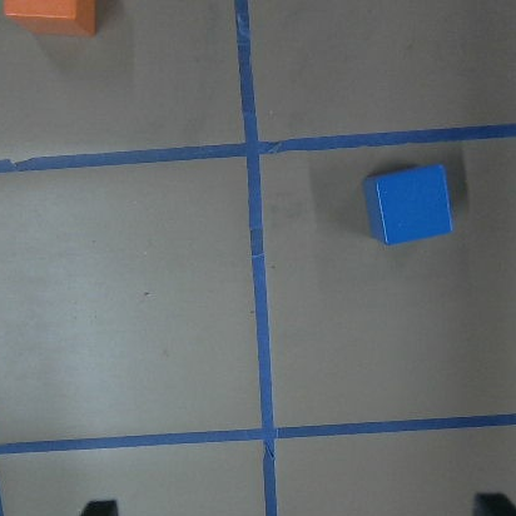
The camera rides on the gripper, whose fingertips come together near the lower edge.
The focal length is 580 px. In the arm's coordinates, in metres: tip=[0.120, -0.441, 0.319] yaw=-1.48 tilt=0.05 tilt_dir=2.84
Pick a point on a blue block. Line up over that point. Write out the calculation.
Blue block: at (406, 201)
Where the gripper would land: (273, 314)
Gap right in the picture ≈ 0.097 m
Gap up in the picture ≈ 0.091 m
Picture right, in the arm's axes = (cos(yaw), sin(yaw)) = (cos(-1.48), sin(-1.48)) = (0.091, -0.996)
Picture up, in the arm's axes = (-sin(yaw), cos(yaw)) = (0.996, 0.091)
Move = gap right × picture right + gap up × picture up = 0.097 × (0.091, -0.996) + 0.091 × (0.996, 0.091) = (0.099, -0.088) m
Target = tip + move = (0.120, -0.441) + (0.099, -0.088) = (0.219, -0.529) m
Length of the move = √(0.099² + (-0.088)²) = 0.132 m
Lined up before moving (within 0.02 m)? 0.132 ≥ 0.02, so no
